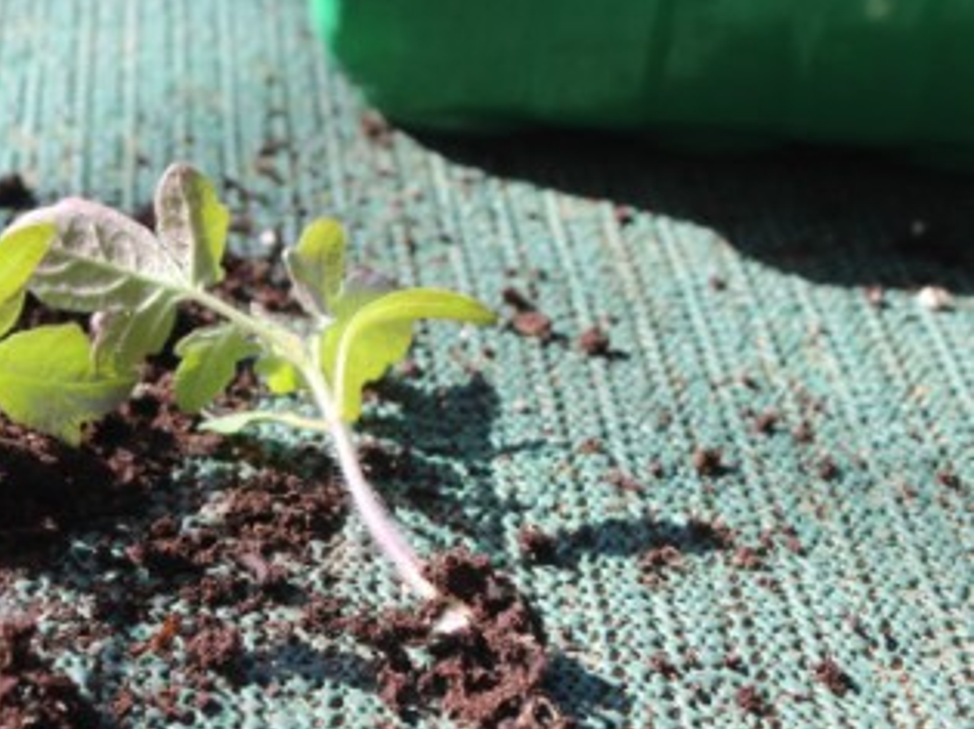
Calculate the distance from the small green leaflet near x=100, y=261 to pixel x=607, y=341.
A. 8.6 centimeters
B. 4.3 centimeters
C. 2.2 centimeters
A.
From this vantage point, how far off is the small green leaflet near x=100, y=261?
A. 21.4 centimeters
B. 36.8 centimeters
B.
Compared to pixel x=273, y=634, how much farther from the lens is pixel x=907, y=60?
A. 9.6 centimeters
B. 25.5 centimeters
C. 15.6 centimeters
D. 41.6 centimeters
A.
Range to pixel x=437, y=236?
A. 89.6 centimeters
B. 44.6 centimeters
B.
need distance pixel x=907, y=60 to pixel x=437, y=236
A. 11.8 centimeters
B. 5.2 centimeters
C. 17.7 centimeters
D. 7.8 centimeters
D.
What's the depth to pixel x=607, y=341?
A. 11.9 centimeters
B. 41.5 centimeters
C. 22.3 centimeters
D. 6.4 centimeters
B.
